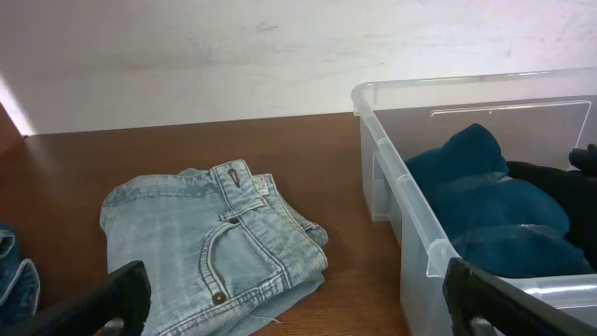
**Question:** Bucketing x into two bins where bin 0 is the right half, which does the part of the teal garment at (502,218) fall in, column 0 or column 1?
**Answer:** column 0

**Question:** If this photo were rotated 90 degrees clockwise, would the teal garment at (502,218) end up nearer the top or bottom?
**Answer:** bottom

